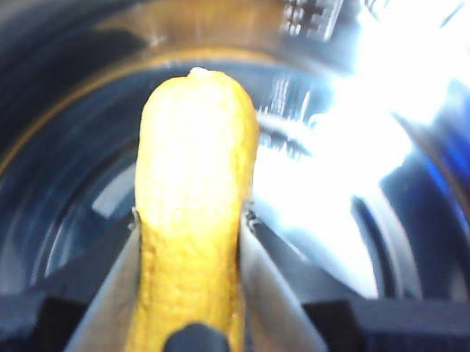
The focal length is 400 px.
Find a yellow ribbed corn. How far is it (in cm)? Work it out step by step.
Position in the image: (199, 129)
Edges: (138, 211), (238, 218)
Size in pixels = sqrt((238 - 138)^2 + (218 - 211)^2) = 100 px
True size ≈ 3.0 cm
Depth = focal length * true size / size in pixels = 400 * 3.0 / 100 = 12.0 cm
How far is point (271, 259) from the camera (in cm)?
9.8
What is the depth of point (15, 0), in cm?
12.8
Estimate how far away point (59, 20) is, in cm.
14.0
